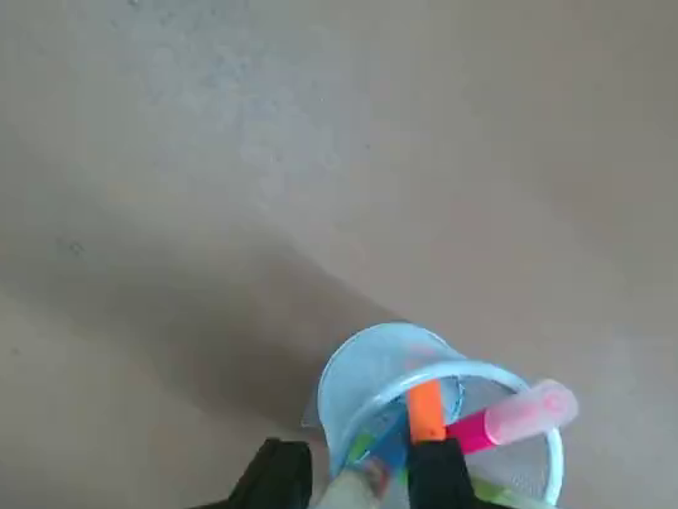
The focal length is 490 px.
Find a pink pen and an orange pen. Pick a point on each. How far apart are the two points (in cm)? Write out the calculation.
Pink pen: at (518, 414), depth ≈ 15.3 cm
Orange pen: at (424, 409), depth ≈ 16.3 cm
Offset in the image plane ≈ 2.9 cm
Depth offset = 16.3 - 15.3 = 1.0 cm
Total distance = √(offset in the image plane² + depth offset²) = √(2.9² + 1.0²) = 3.1 cm
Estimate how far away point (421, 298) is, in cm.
26.0
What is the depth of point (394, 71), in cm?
23.8
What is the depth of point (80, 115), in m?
0.21
